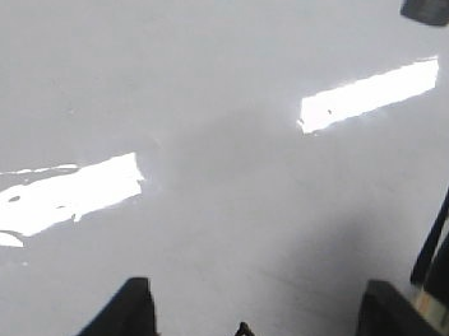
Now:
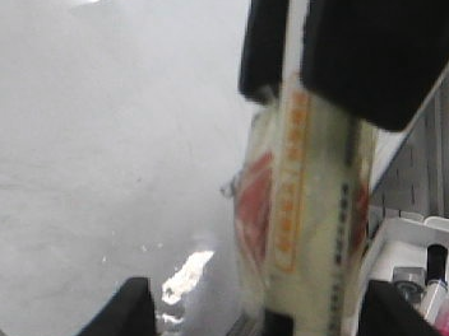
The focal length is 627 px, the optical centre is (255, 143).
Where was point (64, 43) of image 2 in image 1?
[361, 210]
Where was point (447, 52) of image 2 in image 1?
moved
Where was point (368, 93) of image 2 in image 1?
moved
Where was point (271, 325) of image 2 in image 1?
moved
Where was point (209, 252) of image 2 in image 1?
out of view
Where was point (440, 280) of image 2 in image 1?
out of view
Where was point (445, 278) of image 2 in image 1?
out of view
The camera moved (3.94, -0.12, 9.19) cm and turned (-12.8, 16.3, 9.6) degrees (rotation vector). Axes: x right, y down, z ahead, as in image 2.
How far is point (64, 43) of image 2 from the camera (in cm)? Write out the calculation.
In image 1: (361, 210)
Lens distortion: small
Without the rotation = (361, 210) rotated by (12.8, -16.3, -9.6) degrees = (179, 66)
Parallax in x = 179 − 64 = 115 px
Pixels from centre = 179 − 255 = -76 px
Depth = (focal length × move right − pixels from centre × move ahead) / parallax = (627 × 3.94 − (-76) × 9.19) / 115 = (2470.38 − (-698.44)) / 115 = 3168.82 / 115 = 27.6 cm
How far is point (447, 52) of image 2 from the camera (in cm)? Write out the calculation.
In image 1: it moved, so can't triangulate
Estimated depth ≈ 10.4 cm
